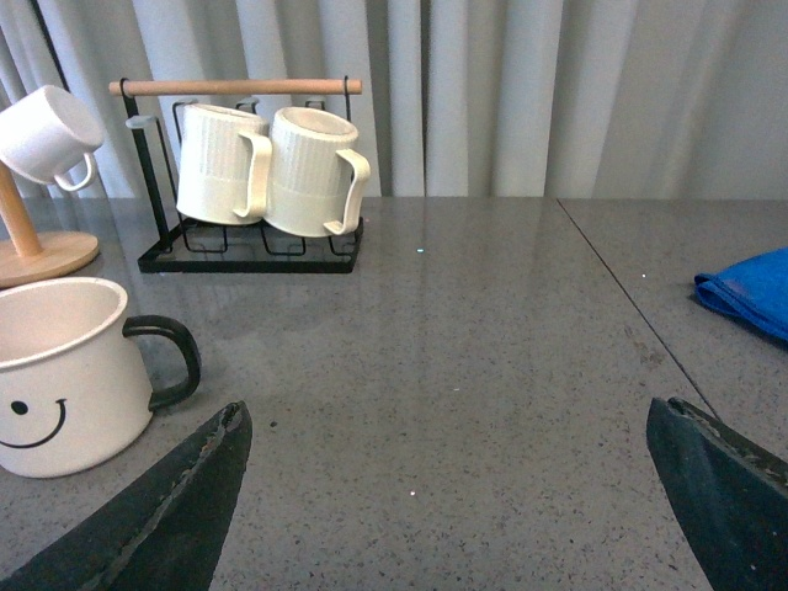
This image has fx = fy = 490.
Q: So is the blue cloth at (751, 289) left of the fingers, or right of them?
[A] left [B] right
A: B
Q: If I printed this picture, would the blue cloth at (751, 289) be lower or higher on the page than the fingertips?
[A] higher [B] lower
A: A
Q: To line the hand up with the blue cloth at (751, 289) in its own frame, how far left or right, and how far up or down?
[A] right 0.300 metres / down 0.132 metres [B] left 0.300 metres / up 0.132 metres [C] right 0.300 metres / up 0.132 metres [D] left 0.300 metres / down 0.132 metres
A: A
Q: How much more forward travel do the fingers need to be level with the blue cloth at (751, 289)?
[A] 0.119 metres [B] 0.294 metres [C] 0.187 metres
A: B
